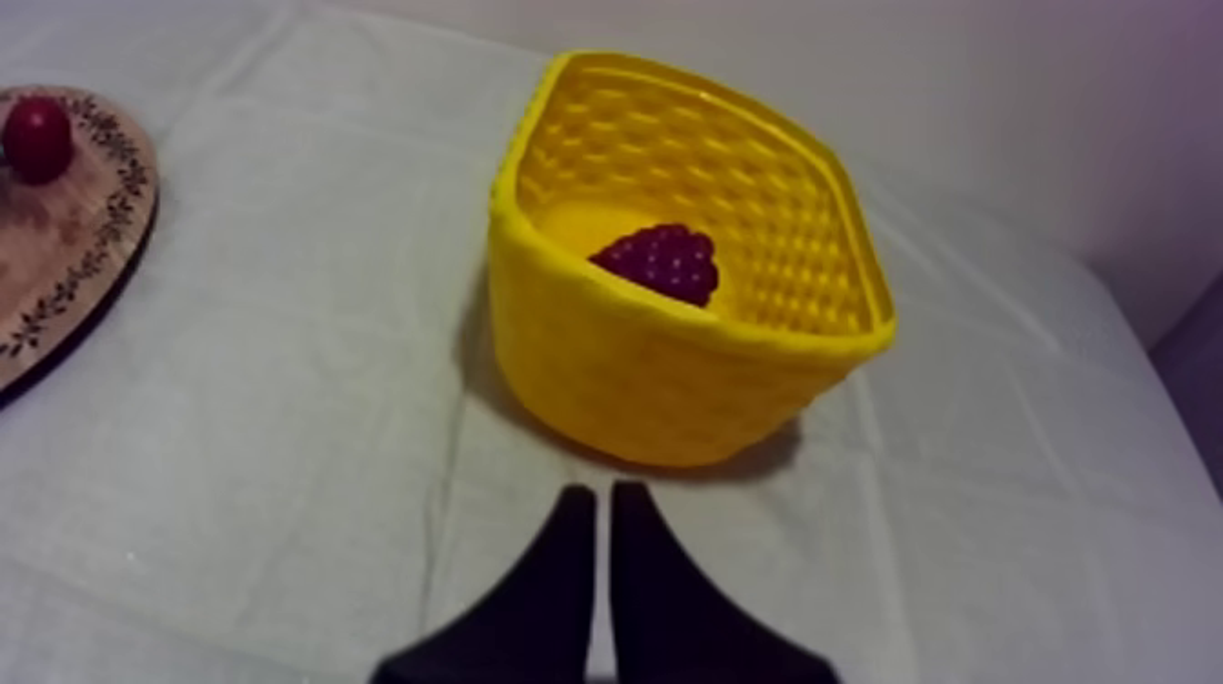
How wide is the yellow basket at pixel (692,373), so I know how far to open the claw? I need it in centimeters. Roughly is fine.
Answer:
My estimate is 16 cm.
How far away does the yellow basket at pixel (692,373) sit from the point where this was shot? I need it in centimeters. Roughly is fine.
Answer:
Estimated at 26 cm.
